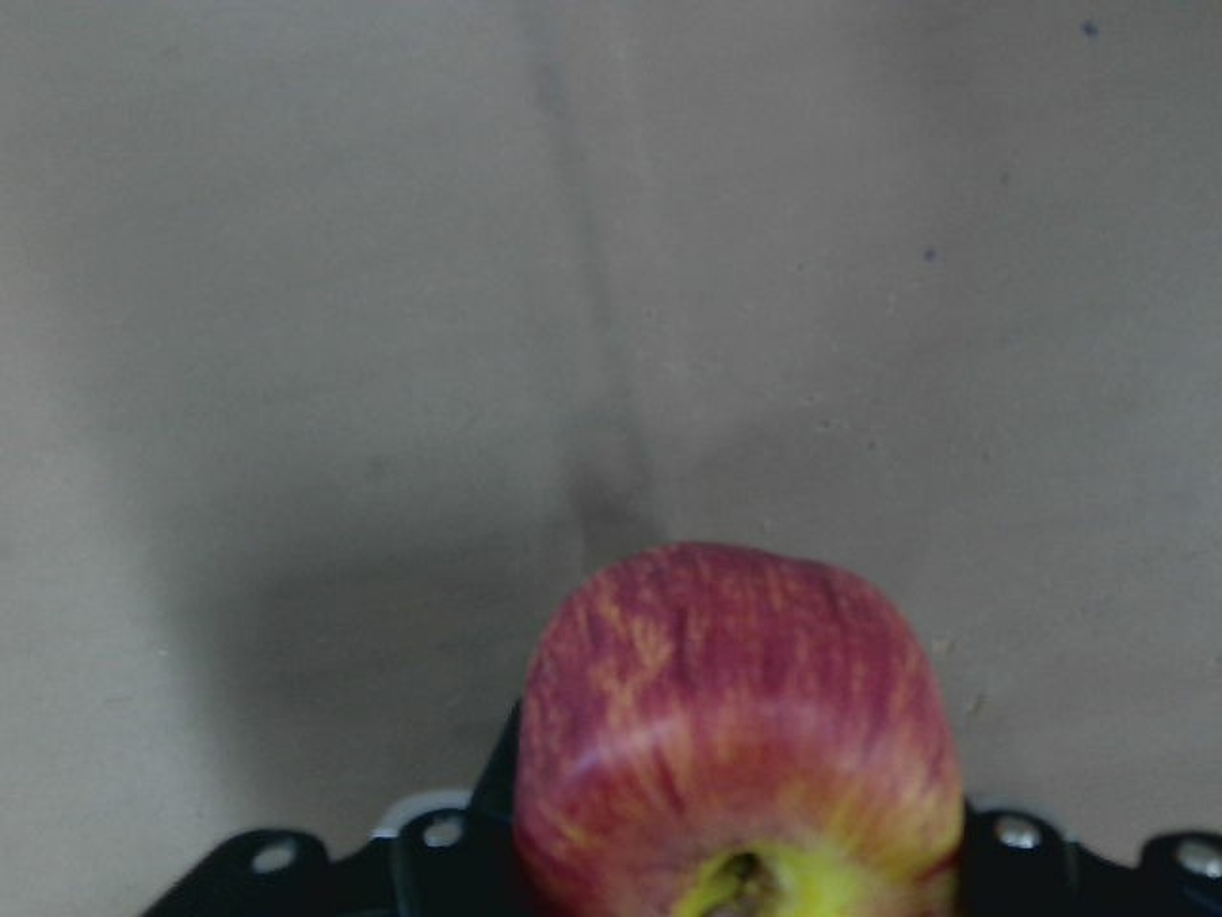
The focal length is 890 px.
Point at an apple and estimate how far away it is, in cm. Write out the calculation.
Location: (736, 749)
Opposite edges: (520, 729), (949, 729)
Span in the image = 949 - 520 = 429 px
Actual span: about 5.6 cm
Distance from the camera = focal length * actual span / span in the image = 890 * 5.6 / 429 = 11.6 cm
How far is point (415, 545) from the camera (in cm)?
17.9
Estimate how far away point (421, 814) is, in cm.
11.5
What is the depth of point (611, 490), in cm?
17.6
